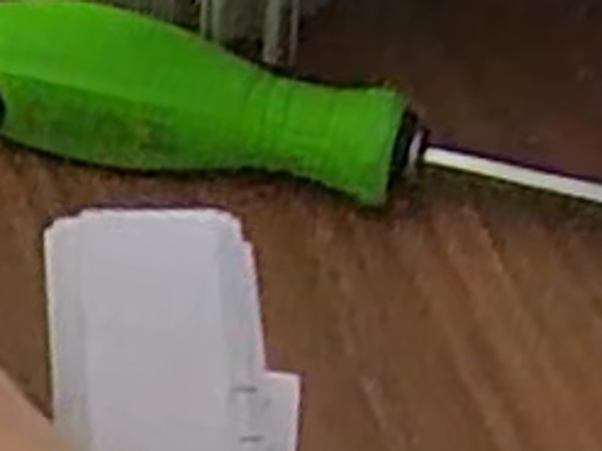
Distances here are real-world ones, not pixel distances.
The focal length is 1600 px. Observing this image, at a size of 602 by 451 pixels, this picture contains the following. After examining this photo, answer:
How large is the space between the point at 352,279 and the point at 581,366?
0.045 m

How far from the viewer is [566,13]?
0.413m

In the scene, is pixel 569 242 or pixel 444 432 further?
pixel 569 242

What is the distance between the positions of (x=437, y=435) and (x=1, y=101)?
109 mm

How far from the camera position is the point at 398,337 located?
0.289 m

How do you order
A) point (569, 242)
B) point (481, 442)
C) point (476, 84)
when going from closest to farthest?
1. point (481, 442)
2. point (569, 242)
3. point (476, 84)

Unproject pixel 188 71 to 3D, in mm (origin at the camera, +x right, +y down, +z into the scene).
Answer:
(-21, -29, 304)

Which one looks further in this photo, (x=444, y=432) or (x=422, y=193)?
(x=422, y=193)

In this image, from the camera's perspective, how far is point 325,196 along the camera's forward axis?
1.032 ft

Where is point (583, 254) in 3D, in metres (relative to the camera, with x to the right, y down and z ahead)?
(0.052, 0.005, 0.302)

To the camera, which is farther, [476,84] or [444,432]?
[476,84]

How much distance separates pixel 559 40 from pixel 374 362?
153mm

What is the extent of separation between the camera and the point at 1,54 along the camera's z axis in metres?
0.304

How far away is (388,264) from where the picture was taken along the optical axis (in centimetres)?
30.3

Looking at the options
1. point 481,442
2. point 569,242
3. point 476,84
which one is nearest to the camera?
point 481,442

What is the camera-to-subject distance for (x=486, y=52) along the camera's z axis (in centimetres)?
40.8

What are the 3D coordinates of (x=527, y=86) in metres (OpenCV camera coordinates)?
(0.057, -0.035, 0.413)

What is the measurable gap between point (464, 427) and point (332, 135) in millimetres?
65

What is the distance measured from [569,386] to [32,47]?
118mm

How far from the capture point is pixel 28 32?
0.307 m

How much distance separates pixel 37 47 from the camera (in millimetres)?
304

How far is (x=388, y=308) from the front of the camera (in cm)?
29.5
